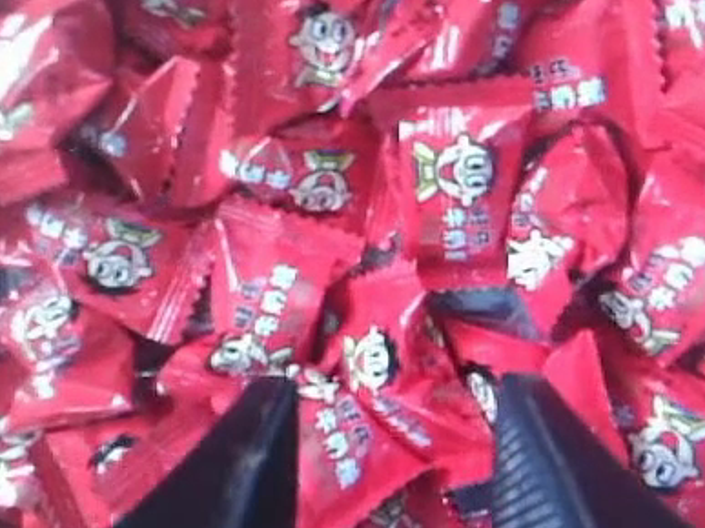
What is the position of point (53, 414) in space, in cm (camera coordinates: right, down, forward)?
(-5.5, 2.8, 17.4)

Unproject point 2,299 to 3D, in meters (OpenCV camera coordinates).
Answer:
(-0.069, 0.007, 0.184)

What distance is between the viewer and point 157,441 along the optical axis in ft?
0.58

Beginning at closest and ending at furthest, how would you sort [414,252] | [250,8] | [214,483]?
[214,483]
[250,8]
[414,252]

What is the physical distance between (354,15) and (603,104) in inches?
1.79

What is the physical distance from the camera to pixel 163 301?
0.598ft

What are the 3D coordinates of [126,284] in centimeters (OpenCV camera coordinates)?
(-4.4, 0.4, 18.0)

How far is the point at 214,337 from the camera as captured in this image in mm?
176

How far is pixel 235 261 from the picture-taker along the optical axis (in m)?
0.17

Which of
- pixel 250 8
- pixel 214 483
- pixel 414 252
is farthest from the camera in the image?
pixel 414 252

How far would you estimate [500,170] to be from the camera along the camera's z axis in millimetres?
158

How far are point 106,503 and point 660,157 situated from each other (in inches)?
4.76

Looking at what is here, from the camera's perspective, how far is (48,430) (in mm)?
179

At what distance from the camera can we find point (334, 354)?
0.17m

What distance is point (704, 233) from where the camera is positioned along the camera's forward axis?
0.15 meters

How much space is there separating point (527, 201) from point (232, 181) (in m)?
0.05

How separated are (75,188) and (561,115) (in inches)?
3.59

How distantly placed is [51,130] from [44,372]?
5.0cm

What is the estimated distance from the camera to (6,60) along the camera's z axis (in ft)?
0.51

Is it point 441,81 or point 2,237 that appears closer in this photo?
point 441,81

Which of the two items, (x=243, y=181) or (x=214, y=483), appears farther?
(x=243, y=181)

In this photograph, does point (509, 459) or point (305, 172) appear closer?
point (509, 459)

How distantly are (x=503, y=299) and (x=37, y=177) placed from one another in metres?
0.09
